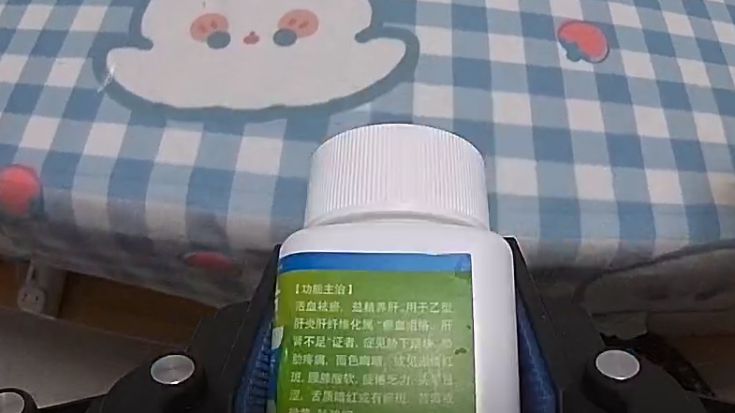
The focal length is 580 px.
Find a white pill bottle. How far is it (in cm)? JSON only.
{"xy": [394, 406], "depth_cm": 7.6}
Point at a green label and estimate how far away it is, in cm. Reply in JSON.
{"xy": [374, 334], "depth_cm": 8.2}
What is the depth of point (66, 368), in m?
0.54
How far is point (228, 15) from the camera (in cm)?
22.9
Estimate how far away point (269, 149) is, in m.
0.20
